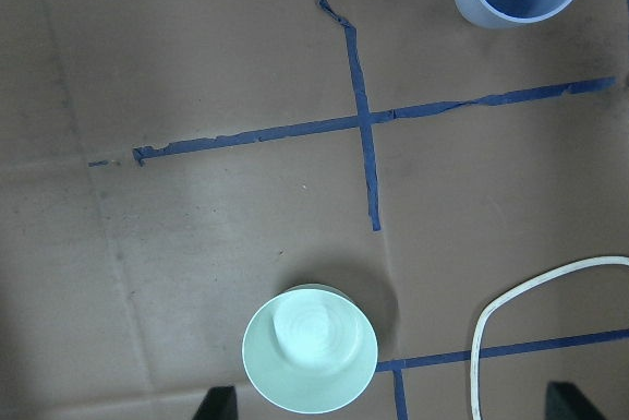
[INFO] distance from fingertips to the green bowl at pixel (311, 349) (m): 0.339
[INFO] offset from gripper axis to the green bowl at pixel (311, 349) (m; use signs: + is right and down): (-0.052, 0.104)
